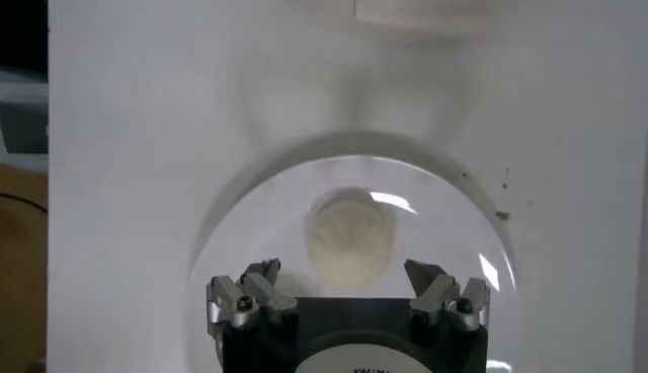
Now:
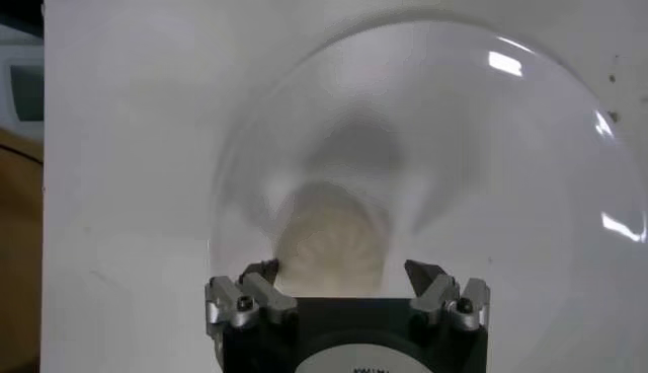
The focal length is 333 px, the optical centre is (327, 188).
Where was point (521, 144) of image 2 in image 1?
[432, 240]
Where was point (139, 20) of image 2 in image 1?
[128, 140]
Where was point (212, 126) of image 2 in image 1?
[188, 224]
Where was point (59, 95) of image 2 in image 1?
[63, 200]
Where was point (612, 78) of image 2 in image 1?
[504, 186]
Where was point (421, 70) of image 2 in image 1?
[352, 186]
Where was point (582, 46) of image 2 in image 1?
[482, 160]
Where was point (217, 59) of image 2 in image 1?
[191, 171]
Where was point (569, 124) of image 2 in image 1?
[467, 227]
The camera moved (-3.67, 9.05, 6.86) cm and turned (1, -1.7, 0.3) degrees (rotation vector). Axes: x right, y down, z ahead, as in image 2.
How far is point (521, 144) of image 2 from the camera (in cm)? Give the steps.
Same point in image 1: (432, 240)
Lens distortion: small
Corrected for the turn = (432, 240) rotated by (-1, 1.7, -0.3) degrees = (444, 246)
Disparity in y = 246 - 144 = 102 px
Pixels from centre = 246 - 188 = 58 px
Depth = (focal length × move down - pixels from centre × move ahead) / disparity = (333 × 9.05 - 58 × 6.86) / 102 = (3013.65 - 397.88) / 102 = 2615.77 / 102 = 25.6 cm
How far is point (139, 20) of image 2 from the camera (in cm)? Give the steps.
Same point in image 1: (128, 140)
Lens distortion: small
Corrected for the turn = (128, 140) rotated by (-1, 1.7, -0.3) degrees = (141, 148)
Disparity in y = 148 - 20 = 128 px
Pixels from centre = 148 - 188 = -40 px
Depth = (focal length × move down - pixels from centre × move ahead) / disparity = (333 × 9.05 - (-40) × 6.86) / 128 = (3013.65 - (-274.4)) / 128 = 3288.05 / 128 = 25.7 cm
